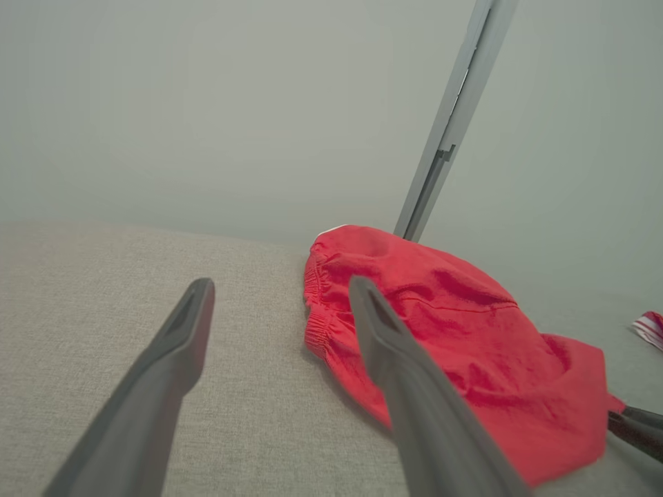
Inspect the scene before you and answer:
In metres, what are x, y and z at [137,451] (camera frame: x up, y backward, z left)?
(-0.034, -0.050, 0.032)

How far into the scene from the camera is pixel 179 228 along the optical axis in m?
0.67

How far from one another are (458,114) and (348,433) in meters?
0.66

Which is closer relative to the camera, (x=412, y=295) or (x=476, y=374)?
(x=476, y=374)

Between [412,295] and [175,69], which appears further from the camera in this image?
[175,69]

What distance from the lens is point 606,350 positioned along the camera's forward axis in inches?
15.19

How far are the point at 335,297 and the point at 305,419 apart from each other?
127mm

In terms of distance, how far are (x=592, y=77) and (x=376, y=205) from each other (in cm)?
47.2

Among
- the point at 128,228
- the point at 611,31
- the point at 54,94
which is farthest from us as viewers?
the point at 611,31

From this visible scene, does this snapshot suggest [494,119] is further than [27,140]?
Yes

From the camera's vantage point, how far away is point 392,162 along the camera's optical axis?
0.71 m

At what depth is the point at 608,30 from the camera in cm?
67.1

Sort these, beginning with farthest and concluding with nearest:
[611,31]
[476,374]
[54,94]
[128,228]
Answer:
[611,31] > [54,94] > [128,228] > [476,374]

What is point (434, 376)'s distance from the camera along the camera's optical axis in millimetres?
72

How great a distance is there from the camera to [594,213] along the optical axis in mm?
851

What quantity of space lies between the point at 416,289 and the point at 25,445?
11.50 inches

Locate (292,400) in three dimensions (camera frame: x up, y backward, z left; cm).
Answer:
(-10.3, -22.2, 2.6)

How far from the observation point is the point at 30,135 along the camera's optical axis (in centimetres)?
53.9

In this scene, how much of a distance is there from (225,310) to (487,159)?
66.8 cm

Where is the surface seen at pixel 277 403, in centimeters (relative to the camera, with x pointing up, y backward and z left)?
(-10.3, -21.7, 3.6)

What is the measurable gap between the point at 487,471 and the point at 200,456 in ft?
0.57

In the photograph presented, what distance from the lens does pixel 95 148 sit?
575 millimetres

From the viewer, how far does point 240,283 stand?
1.079 ft
